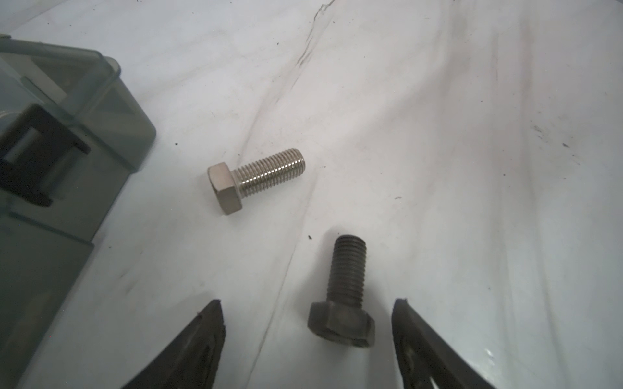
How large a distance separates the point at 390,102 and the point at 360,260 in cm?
11.6

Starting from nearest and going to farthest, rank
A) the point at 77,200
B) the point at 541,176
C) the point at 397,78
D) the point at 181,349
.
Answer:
1. the point at 181,349
2. the point at 77,200
3. the point at 541,176
4. the point at 397,78

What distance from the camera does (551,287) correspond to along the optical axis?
0.109 meters

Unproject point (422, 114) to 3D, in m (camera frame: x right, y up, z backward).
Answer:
(0.083, 0.050, -0.158)

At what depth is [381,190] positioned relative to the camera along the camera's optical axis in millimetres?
130

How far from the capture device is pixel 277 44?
0.190m

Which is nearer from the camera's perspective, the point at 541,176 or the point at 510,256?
the point at 510,256

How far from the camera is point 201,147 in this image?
13.9cm

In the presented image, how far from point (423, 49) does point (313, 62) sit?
3.92 inches

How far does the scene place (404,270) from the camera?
0.111 meters

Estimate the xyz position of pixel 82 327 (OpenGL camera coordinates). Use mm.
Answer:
(-98, -57, -95)

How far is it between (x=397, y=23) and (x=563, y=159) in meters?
0.168

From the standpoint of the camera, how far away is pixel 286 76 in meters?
0.172

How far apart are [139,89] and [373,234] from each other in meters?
0.188

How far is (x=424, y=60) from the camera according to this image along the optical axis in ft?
0.612

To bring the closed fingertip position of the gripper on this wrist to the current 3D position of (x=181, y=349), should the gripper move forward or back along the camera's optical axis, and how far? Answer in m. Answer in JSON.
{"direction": "back", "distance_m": 0.026}

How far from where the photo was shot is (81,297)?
0.100 metres

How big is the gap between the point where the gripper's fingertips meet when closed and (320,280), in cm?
1.7

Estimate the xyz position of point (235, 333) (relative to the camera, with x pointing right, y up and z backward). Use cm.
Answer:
(-3.3, -6.0, -9.6)

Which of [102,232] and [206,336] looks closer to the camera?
[206,336]

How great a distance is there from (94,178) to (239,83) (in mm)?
106

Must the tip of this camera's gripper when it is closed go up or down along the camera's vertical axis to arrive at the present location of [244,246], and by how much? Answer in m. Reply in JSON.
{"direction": "up", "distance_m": 0.023}

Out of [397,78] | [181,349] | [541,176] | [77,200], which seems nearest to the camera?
[181,349]

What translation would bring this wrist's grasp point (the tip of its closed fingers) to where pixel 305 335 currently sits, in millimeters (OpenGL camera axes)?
(-1, -10, -3)

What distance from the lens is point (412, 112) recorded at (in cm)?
15.9

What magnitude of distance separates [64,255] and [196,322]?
0.220 ft

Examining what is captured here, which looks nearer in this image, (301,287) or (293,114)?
(301,287)
